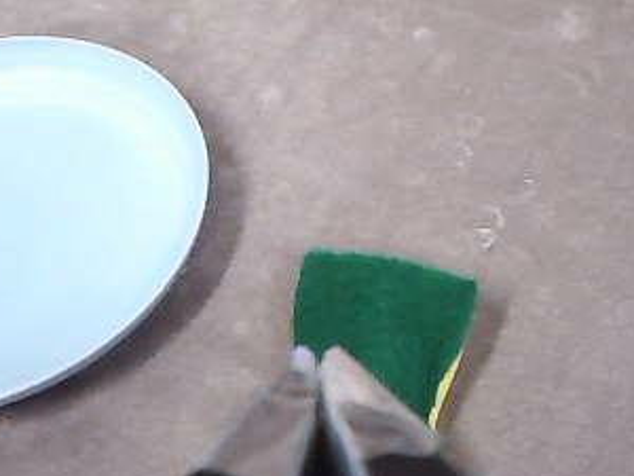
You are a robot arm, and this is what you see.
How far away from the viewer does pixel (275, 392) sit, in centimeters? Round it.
About 12 centimeters.
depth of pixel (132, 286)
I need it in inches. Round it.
About 15 inches.
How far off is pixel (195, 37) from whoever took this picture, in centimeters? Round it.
About 50 centimeters.
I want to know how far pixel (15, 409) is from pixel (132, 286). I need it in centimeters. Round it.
About 6 centimeters.
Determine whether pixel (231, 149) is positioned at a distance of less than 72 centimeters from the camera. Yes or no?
Yes.
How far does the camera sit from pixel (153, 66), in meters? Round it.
About 0.48 meters.
